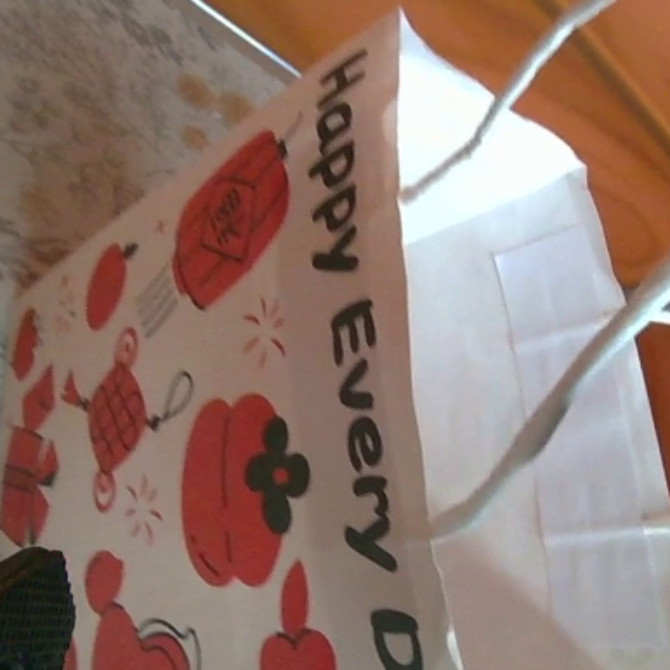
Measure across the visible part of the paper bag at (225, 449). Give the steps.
Physical span ≈ 24.5 cm
Edge pixels: (0, 498), (545, 381)
Span in pixels = √((545 - 0)² + (498 - 381)²) = 557 px
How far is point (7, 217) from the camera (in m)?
0.36
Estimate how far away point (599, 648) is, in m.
0.23
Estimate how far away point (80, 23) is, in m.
0.43
